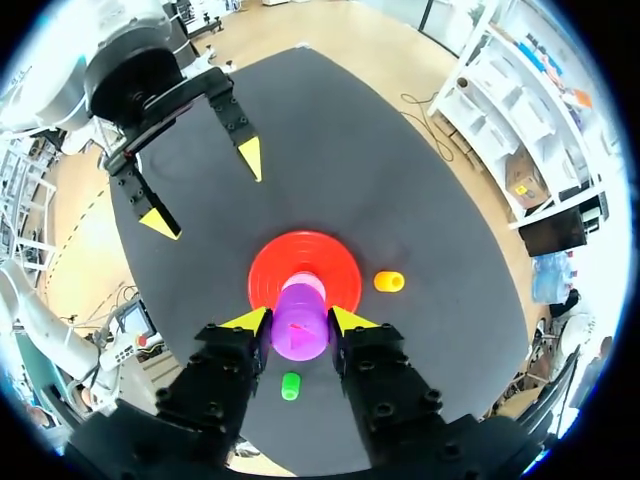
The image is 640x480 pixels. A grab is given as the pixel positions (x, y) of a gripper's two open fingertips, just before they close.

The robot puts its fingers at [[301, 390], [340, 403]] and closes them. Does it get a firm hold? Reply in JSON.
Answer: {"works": false, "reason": "misses"}

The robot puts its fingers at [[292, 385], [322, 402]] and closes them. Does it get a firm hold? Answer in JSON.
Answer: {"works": false, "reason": "finger_hits_object"}

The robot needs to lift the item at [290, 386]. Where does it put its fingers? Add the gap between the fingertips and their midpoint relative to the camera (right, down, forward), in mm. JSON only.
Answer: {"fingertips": [[276, 381], [306, 386]], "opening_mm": 46, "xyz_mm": [-24, 231, 263]}

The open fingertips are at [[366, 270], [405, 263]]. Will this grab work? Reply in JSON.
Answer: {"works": false, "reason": "slips"}

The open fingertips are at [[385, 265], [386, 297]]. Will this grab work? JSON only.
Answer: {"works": true}

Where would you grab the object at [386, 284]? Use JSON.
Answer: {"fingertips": [[385, 298], [389, 265]]}

